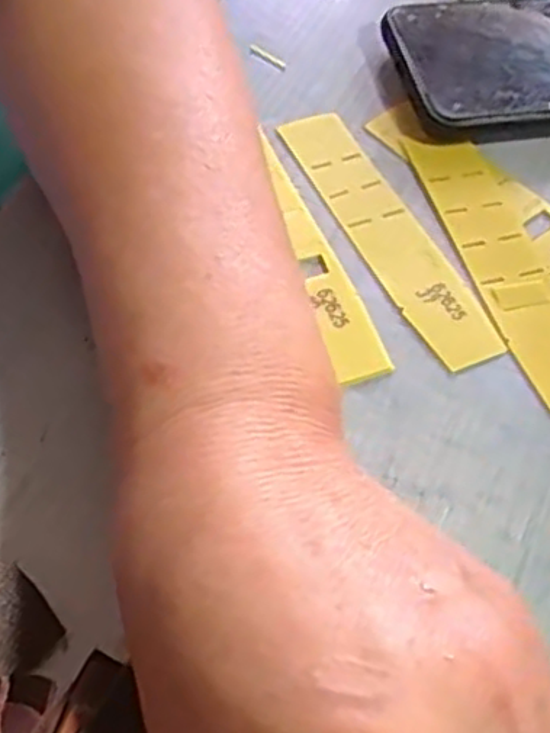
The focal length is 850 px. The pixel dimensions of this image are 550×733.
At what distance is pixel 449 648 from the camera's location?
14.6 cm

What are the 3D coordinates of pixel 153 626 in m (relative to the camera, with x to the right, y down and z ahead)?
(-0.024, 0.050, 0.162)

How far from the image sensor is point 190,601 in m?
0.15

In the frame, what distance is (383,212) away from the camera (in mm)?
305

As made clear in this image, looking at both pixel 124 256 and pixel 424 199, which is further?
pixel 424 199

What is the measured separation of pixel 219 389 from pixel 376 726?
79 millimetres

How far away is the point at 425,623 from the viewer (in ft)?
0.49

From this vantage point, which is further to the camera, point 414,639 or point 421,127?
point 421,127

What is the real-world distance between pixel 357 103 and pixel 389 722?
10.32 inches

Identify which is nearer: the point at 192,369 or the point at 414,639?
the point at 414,639

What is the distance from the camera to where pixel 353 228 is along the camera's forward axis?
0.30 m

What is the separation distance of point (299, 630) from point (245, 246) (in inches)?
3.98

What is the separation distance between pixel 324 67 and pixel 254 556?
25.4 centimetres

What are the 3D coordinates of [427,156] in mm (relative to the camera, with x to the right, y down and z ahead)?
(57, -79, 323)

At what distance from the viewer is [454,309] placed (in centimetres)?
28.1

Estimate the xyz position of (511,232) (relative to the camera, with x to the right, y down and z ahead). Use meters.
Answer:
(0.083, -0.047, 0.301)

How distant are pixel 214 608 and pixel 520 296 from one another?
177 millimetres

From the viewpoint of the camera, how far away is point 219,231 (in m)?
0.21

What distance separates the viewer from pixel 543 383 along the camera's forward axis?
0.27 m

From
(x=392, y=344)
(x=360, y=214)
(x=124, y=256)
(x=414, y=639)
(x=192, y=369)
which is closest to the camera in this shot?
(x=414, y=639)

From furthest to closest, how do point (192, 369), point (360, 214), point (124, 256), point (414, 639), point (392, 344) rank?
point (360, 214)
point (392, 344)
point (124, 256)
point (192, 369)
point (414, 639)

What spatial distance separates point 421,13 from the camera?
14.07 inches
